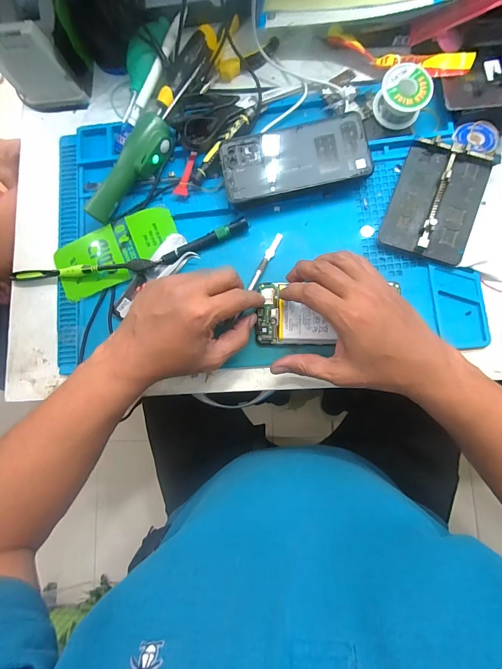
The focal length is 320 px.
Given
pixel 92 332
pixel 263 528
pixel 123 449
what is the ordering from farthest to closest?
pixel 123 449, pixel 92 332, pixel 263 528

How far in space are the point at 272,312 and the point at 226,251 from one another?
0.310 feet

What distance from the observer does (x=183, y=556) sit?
250mm

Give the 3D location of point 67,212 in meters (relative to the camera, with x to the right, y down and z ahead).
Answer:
(-0.230, -0.154, 0.399)

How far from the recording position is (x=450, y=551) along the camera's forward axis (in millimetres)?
236

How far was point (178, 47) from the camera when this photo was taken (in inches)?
14.77

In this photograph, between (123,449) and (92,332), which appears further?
(123,449)

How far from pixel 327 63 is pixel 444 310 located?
1.101 feet

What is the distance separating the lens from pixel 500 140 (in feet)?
1.164

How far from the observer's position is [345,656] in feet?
0.559

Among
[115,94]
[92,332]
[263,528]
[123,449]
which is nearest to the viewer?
[263,528]

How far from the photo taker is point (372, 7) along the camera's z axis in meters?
0.356

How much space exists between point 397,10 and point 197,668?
59.7 cm

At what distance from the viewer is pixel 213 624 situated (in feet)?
0.625

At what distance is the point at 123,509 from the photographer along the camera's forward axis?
3.609ft

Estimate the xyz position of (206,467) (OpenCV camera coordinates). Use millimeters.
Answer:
(-77, 229, 545)

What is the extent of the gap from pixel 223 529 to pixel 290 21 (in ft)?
1.808

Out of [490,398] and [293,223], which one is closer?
[490,398]

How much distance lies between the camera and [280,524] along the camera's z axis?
26.6cm

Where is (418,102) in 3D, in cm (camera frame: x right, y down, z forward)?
(18.1, -25.1, 34.3)

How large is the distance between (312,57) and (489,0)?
7.12 inches

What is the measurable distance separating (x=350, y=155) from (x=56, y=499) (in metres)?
0.461
